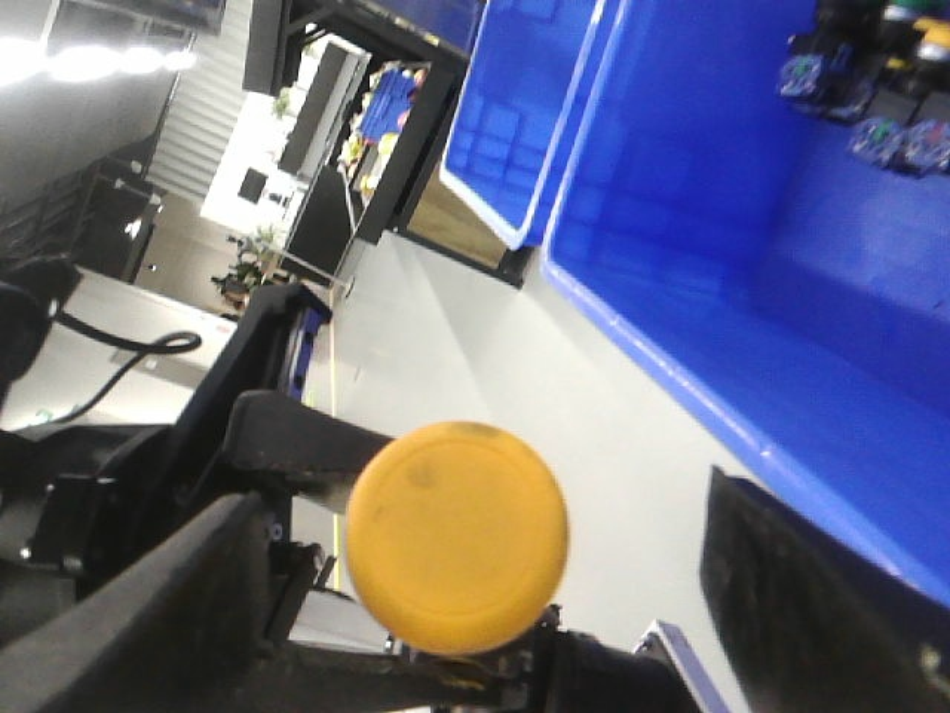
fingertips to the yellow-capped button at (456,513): 0.9cm
